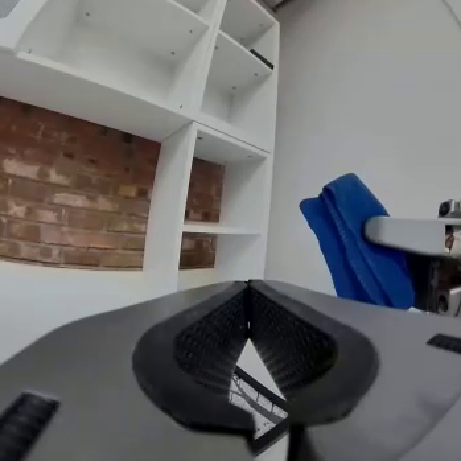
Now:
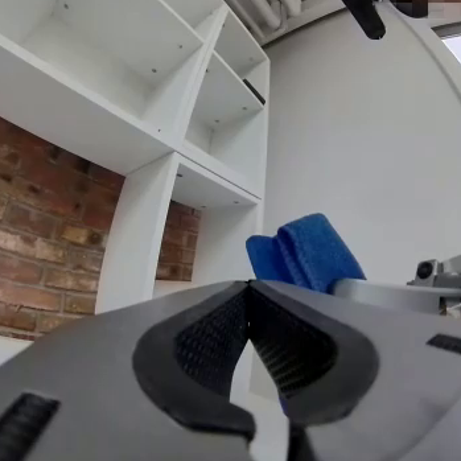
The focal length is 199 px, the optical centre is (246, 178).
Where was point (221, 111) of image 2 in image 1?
[235, 79]
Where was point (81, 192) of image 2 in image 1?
[128, 158]
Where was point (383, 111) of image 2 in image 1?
[394, 66]
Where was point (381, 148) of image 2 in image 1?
[390, 103]
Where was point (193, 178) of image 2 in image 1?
[212, 141]
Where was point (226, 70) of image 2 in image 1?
[233, 44]
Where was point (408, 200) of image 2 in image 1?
[413, 153]
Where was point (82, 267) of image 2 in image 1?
[134, 214]
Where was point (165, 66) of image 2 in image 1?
[181, 48]
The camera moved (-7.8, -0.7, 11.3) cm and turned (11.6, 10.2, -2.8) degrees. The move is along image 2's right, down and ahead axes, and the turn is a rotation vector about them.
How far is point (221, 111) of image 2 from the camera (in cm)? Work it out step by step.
Match in image 1: (235, 79)
Lens distortion: too large to triangulate
Depth ~ 69.5 cm
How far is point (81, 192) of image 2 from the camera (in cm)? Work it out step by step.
Match in image 1: (128, 158)
Lens distortion: too large to triangulate
Depth ~ 43.6 cm
